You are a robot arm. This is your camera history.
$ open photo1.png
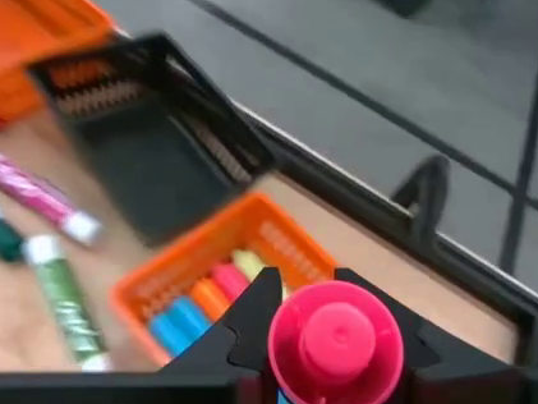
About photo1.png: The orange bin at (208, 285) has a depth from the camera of 256 mm.
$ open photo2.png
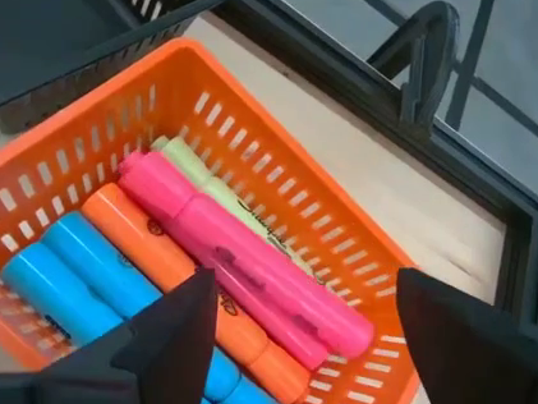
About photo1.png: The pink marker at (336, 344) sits 63 mm from the camera.
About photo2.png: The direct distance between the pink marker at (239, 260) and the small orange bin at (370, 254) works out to 54 mm.
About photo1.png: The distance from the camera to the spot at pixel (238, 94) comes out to 1707 mm.
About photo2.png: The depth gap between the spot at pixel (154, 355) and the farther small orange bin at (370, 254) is 109 mm.
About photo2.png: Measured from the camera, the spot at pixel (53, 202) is 150 mm away.
